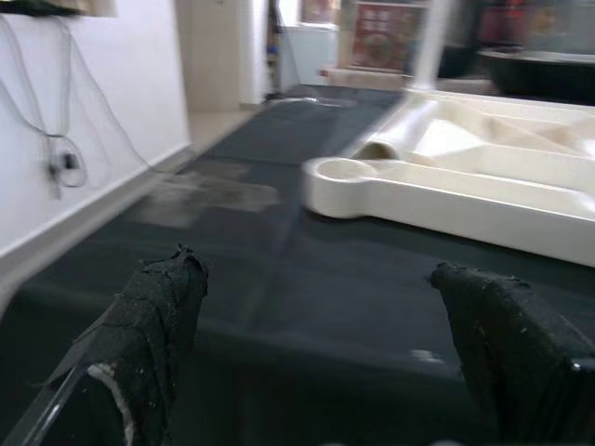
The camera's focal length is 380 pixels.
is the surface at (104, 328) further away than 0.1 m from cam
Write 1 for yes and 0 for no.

0

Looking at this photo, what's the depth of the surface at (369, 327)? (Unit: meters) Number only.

0.211

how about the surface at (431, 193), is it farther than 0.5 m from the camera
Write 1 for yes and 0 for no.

0

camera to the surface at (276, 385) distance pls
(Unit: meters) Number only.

0.203

